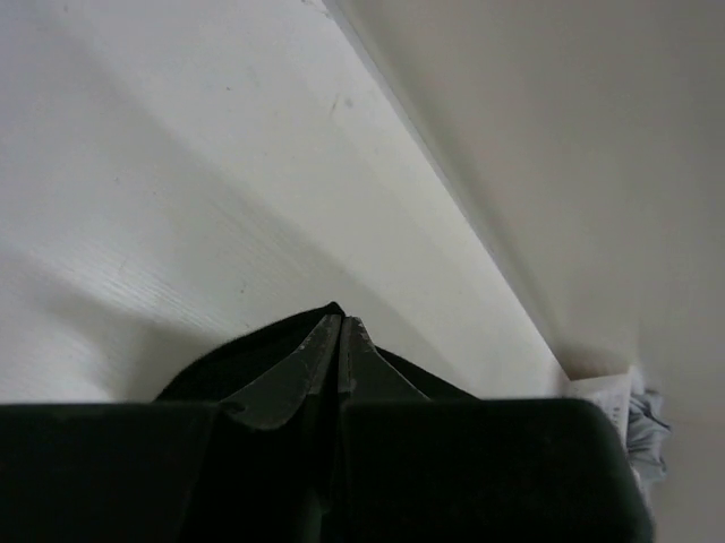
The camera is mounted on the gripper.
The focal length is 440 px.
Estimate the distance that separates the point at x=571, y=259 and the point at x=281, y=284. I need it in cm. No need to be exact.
Around 41 cm.
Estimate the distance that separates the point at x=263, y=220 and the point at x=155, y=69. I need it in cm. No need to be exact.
Around 11 cm.
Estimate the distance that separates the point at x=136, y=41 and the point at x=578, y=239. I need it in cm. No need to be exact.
Around 48 cm.
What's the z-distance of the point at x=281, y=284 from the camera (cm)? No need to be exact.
Somewhere near 32 cm.
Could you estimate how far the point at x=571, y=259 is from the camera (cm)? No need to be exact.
56 cm, roughly.
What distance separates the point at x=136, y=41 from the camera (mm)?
Estimated at 252 mm.
